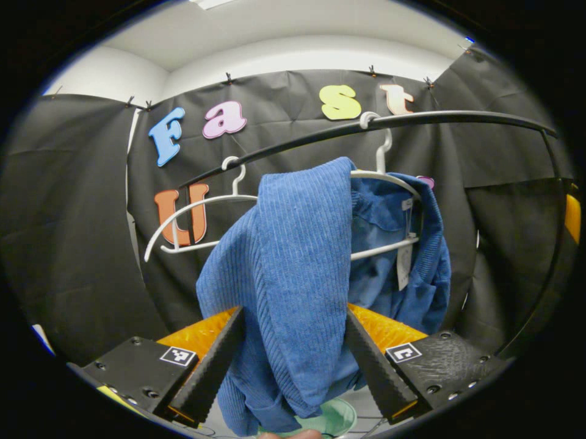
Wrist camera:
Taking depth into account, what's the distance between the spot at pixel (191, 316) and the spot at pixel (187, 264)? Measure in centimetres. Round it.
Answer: Around 34 centimetres.
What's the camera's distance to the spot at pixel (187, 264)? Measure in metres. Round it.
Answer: Close to 0.78 metres.
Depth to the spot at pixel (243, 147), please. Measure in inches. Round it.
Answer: It's about 29 inches away.
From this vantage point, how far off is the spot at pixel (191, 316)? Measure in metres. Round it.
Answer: Depth: 0.80 metres.
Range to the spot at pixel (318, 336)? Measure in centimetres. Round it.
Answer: It's roughly 11 centimetres from the lens.
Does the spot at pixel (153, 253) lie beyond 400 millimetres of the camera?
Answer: yes
